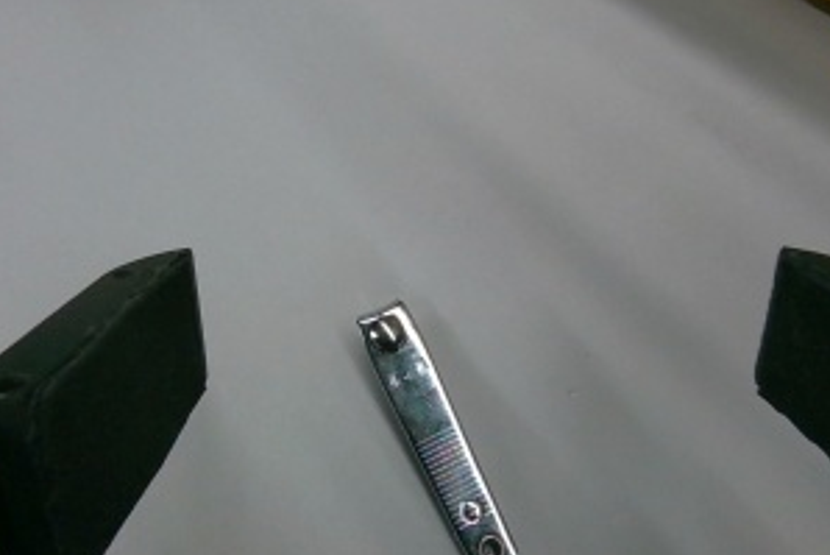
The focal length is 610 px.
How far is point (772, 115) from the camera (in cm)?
17.2
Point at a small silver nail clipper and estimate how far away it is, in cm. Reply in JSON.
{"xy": [435, 450], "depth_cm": 12.3}
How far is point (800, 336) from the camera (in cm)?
8.1
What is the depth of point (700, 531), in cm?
11.5
